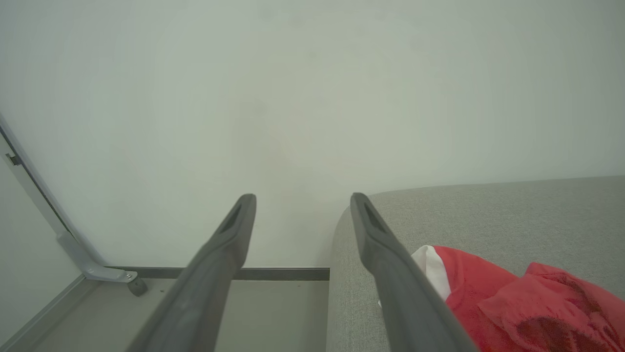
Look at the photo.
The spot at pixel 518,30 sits 14in from the camera.
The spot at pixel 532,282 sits 7in from the camera.
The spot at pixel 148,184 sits 24in from the camera.
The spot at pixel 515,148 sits 17in from the camera.
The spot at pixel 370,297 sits 11in from the camera.
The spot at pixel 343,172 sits 20in from the camera.
